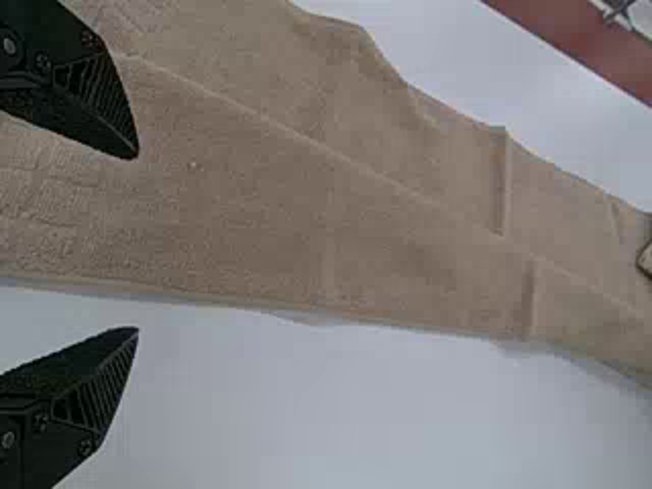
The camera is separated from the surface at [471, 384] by 348 mm.
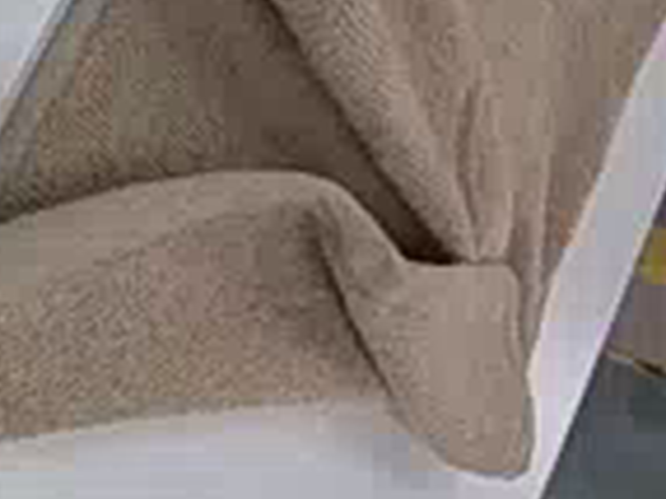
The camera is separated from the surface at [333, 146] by 309 mm.
